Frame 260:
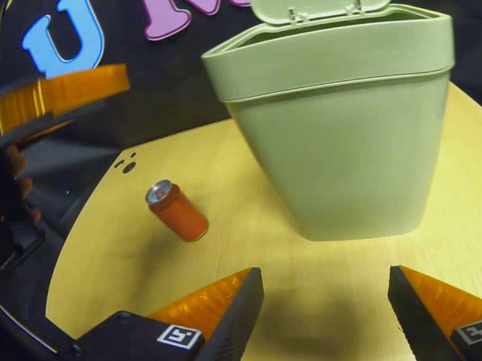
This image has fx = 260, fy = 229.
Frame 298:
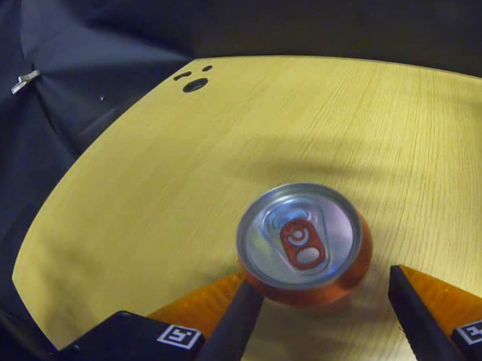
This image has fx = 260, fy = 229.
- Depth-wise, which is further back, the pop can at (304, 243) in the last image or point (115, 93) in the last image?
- point (115, 93) in the last image
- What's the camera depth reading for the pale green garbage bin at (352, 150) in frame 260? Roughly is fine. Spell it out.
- nineteen centimetres
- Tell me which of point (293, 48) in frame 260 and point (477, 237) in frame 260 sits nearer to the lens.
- point (293, 48) in frame 260
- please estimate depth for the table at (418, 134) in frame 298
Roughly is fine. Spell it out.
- twenty-four centimetres
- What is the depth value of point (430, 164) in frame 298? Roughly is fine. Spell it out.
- twenty-one centimetres
